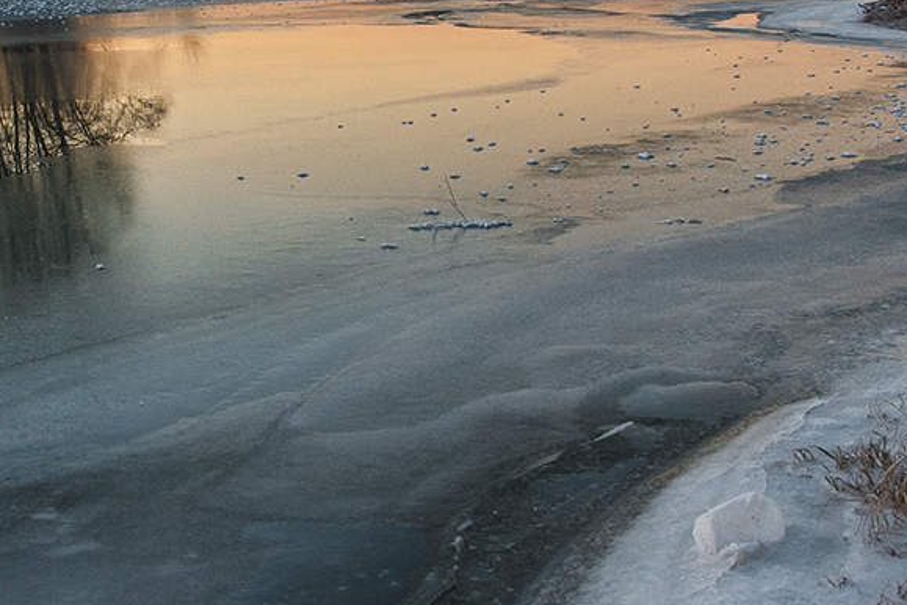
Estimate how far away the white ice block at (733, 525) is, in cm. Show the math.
Endpoints: (693, 543), (782, 511)
Actual span ≈ 28.3 cm
Span in the image = √((782 − 693)² + (543 − 511)²) = 95 px
Focal length ≈ 1280 px
Distance from the camera = focal length × actual span ÷ span in the image = 1280 × 28.3 ÷ 95 = 381.3 cm
